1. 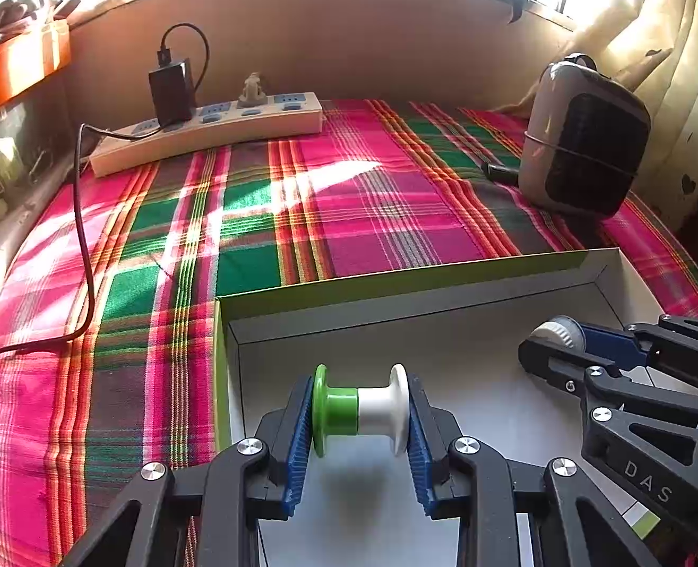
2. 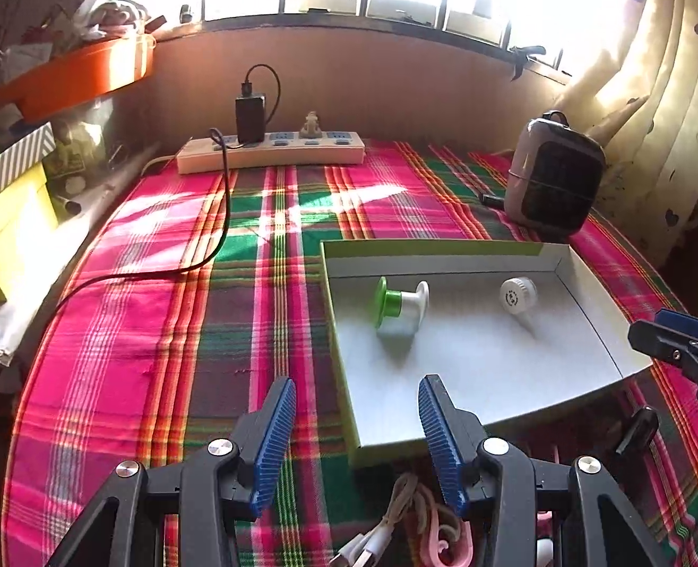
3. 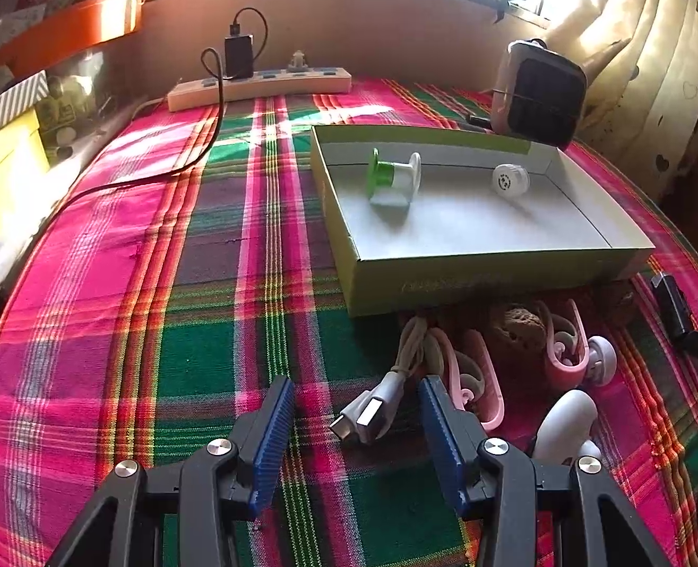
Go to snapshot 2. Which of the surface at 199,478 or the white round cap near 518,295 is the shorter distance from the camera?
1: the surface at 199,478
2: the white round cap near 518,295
1
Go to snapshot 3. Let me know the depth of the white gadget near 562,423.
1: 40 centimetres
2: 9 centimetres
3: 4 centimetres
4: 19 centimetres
2
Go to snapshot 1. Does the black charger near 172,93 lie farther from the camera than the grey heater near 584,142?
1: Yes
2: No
1
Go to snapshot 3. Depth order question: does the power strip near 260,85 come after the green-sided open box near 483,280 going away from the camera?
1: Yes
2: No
1
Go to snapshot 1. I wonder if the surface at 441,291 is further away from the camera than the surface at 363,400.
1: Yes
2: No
1
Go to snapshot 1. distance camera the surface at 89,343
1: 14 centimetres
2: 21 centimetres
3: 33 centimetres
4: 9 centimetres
1
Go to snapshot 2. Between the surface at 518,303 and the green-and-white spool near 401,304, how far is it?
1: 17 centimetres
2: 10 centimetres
2
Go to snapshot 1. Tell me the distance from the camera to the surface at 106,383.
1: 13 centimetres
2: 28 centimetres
1
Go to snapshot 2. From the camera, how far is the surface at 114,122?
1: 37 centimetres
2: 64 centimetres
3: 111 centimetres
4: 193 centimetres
1
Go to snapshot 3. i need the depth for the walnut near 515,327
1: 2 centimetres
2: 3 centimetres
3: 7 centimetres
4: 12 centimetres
4
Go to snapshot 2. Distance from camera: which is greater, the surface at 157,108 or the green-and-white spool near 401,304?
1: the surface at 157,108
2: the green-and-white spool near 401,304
1
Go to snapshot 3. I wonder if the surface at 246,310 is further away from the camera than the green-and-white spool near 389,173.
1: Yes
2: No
2
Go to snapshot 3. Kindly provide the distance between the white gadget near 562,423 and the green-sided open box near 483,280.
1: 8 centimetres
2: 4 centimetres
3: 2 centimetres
1
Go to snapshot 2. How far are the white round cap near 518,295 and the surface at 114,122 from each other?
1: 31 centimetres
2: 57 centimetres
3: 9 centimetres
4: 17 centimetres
2
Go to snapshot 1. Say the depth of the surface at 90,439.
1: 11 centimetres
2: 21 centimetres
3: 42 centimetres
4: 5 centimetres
1
